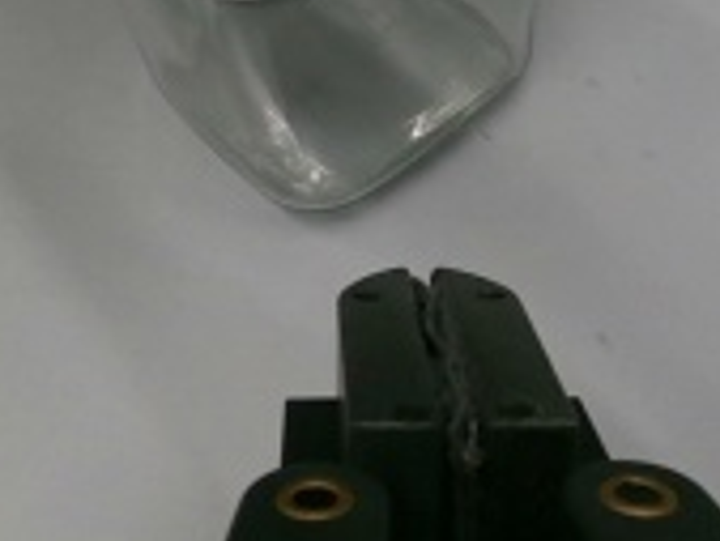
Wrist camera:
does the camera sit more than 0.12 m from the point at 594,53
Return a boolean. True
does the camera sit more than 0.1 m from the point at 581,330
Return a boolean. True
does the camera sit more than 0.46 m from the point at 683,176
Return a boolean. False
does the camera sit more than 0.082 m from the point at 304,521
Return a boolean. False
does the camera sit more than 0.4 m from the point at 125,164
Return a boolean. False
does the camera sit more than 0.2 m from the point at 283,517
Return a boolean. False
